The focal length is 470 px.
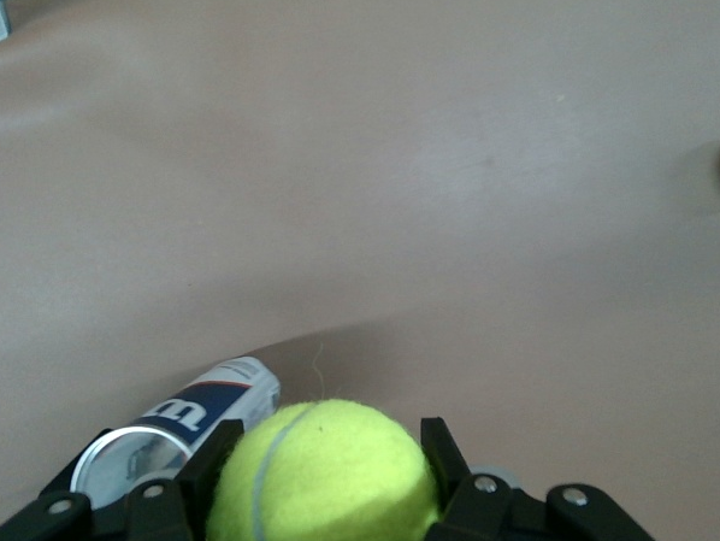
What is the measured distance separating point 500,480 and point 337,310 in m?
0.346

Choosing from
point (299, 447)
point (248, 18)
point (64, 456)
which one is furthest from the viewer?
point (64, 456)

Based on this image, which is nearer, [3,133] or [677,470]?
[3,133]

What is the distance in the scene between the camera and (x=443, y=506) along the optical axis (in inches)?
4.65

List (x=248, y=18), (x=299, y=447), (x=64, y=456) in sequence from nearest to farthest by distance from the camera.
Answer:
(x=299, y=447) → (x=248, y=18) → (x=64, y=456)

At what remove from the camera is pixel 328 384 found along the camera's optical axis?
45.8 centimetres

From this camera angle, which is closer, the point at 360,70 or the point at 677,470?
the point at 360,70

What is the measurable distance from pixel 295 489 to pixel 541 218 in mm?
398

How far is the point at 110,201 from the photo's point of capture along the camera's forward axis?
442 mm

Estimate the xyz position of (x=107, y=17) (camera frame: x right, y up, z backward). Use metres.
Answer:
(-0.235, 0.235, -0.428)

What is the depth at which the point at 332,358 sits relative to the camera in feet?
1.497

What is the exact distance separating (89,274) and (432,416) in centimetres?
36.1

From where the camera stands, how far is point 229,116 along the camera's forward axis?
0.437 m

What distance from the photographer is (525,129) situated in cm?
44.0

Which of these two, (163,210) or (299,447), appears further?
(163,210)

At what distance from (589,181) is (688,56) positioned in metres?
0.149

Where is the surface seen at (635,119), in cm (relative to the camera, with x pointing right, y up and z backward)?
(26.4, 14.4, -44.0)

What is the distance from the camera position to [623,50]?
43.4 cm

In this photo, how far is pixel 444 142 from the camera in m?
0.441

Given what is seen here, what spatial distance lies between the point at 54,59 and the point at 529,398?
0.558 m

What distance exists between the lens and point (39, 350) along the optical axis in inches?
17.83

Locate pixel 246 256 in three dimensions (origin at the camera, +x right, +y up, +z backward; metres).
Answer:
(-0.109, 0.014, -0.447)

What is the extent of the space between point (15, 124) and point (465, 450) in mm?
534
